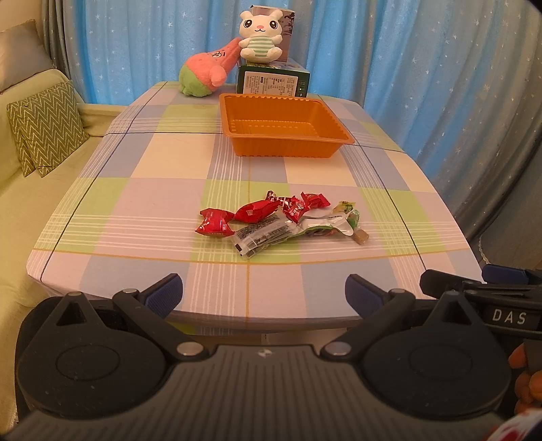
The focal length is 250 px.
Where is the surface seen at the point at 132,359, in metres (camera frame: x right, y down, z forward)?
(-0.034, 0.037, 0.050)

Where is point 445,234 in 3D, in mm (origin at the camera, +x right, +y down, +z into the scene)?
(368, 40, 417)

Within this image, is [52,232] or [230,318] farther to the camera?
[52,232]

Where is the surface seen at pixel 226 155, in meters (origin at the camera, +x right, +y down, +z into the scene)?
(-0.078, -0.120, 0.501)

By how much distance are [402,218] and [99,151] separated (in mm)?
650

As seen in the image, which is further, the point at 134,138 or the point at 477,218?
the point at 477,218

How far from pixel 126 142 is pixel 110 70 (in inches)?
37.97

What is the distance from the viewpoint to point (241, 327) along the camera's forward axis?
279 mm

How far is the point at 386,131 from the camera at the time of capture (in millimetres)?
1014

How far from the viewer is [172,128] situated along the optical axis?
21.84 inches

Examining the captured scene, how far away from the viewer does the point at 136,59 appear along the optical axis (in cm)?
97.5

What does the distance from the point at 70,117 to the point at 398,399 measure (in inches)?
56.83

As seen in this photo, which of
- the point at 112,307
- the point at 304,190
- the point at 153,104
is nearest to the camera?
the point at 112,307

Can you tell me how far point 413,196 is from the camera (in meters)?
0.49

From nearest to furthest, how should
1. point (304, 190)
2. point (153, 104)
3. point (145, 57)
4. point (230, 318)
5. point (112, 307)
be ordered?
1. point (112, 307)
2. point (230, 318)
3. point (304, 190)
4. point (153, 104)
5. point (145, 57)

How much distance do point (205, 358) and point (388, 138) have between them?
0.79 m

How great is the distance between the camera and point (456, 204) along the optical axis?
1052mm

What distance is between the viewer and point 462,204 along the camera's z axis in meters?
1.03

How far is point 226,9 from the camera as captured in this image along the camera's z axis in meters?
0.78

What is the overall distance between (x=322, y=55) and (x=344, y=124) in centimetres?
43.5

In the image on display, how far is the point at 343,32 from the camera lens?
30.96 inches

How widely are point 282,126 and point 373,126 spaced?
1.125 ft

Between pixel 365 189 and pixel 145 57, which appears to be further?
pixel 145 57
